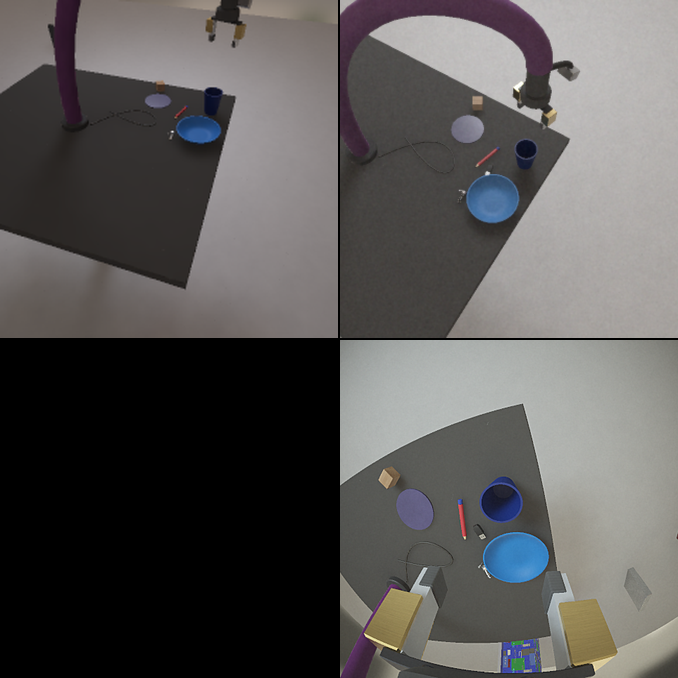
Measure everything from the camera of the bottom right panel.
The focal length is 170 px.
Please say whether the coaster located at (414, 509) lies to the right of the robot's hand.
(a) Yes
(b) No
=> (b) No
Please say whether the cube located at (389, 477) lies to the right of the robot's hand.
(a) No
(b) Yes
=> (a) No
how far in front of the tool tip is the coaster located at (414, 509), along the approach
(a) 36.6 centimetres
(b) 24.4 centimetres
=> (b) 24.4 centimetres
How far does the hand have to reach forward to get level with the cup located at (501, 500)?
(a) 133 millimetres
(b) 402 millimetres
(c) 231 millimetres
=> (c) 231 millimetres
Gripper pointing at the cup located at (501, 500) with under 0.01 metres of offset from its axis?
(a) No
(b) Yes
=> (a) No
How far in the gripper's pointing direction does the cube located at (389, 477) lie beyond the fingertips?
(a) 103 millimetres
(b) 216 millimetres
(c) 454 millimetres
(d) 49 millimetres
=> (b) 216 millimetres
